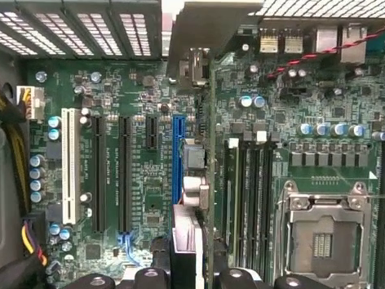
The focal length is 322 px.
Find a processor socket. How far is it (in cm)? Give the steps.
Pixel: (324, 238)
Opposite edges: (287, 234), (369, 235)
Size in the image = √((369 - 287)² + (235 - 234)²) = 82 px
Real size ≈ 6.6 cm
Distance from the camera = focal length × real size / size in the image = 322 × 6.6 / 82 = 25.9 cm
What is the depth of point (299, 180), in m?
0.249
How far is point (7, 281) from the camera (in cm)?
18.8
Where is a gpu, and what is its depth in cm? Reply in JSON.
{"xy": [186, 259], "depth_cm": 12.0}
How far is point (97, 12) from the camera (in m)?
0.148
